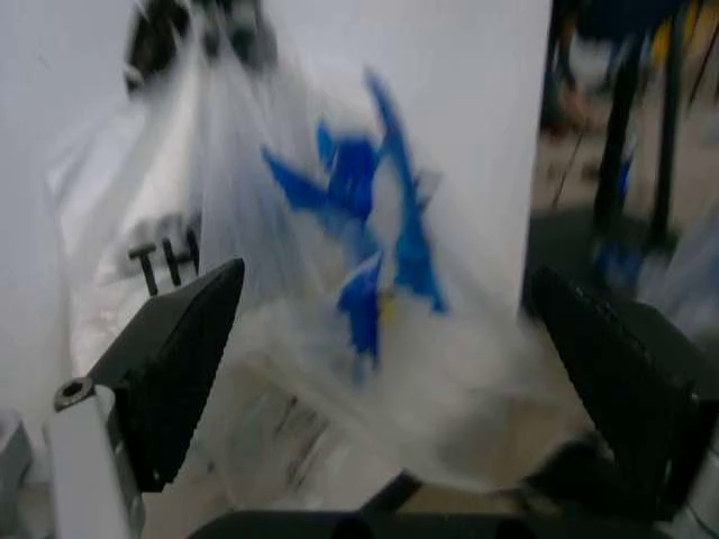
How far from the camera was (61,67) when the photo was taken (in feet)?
0.837

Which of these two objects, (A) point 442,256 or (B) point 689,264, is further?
(B) point 689,264

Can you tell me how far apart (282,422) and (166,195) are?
0.182 metres

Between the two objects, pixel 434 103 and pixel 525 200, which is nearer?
pixel 434 103

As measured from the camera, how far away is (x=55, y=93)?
10.09 inches

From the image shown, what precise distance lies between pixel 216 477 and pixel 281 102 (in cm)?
25.1

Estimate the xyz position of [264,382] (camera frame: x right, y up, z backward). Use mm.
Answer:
(-85, -74, -332)

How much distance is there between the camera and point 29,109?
0.251m

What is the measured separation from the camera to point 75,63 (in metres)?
0.259

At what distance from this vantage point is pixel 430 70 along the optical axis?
454 mm

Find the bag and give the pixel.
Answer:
(337, 282)

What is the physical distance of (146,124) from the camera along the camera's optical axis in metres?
0.276

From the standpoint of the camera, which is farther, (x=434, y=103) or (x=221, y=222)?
(x=434, y=103)

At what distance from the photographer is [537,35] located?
56.2 centimetres

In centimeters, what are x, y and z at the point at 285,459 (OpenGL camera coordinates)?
(-6.9, -13.5, -35.2)

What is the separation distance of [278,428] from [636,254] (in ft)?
3.330

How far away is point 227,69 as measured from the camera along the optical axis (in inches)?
11.22

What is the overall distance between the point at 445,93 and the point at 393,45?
3.91 inches
